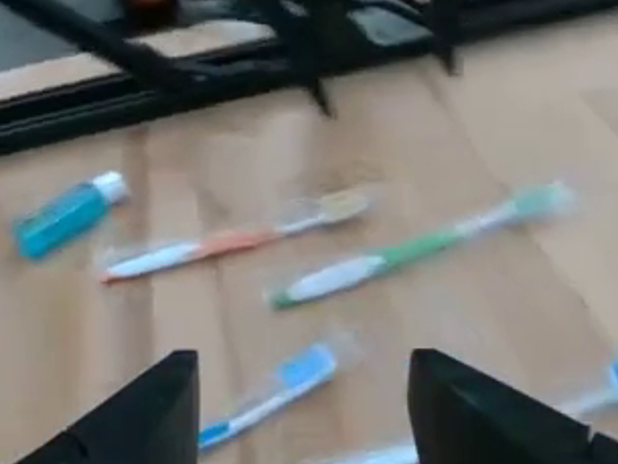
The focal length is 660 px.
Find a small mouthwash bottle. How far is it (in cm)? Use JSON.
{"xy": [78, 209], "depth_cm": 47.4}
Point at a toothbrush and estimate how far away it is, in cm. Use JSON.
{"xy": [546, 199], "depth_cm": 41.2}
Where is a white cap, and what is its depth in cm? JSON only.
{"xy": [108, 185], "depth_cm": 48.9}
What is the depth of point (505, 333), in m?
0.344
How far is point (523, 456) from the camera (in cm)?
7.0
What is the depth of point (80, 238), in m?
0.473
